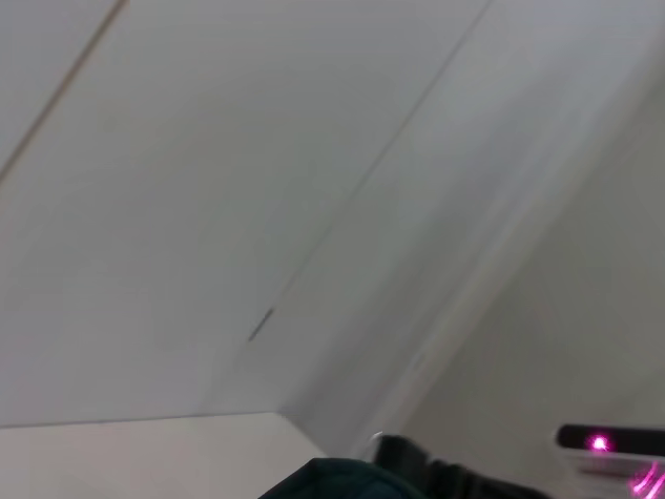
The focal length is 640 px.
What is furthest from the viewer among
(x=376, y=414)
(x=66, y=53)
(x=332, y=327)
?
(x=376, y=414)

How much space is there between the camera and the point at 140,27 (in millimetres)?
360

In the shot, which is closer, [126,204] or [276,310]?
[126,204]

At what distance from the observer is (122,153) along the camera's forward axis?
1.318 ft

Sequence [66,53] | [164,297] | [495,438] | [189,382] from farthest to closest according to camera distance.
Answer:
[495,438]
[189,382]
[164,297]
[66,53]

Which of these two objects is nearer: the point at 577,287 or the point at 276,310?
the point at 276,310

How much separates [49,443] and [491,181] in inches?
30.71

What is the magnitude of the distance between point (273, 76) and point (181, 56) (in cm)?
9.2

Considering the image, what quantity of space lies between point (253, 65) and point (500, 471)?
1.549 m

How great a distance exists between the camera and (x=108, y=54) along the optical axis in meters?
0.354

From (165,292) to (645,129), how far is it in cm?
160.3

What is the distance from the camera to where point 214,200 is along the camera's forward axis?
1.643 feet

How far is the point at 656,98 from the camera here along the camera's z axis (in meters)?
1.750

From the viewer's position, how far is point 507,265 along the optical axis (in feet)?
5.355

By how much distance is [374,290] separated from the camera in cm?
91.7

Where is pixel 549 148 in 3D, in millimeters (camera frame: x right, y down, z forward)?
(417, -194, 1242)

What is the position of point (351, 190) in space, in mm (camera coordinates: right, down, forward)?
(20, -62, 675)

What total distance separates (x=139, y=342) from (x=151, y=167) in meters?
0.176

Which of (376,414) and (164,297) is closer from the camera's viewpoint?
(164,297)

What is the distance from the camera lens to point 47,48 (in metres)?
0.326

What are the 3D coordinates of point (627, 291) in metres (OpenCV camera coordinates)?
(0.777, 0.111, 1.710)

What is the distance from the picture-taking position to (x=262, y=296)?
65.6 cm

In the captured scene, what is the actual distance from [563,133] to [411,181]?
0.606 m
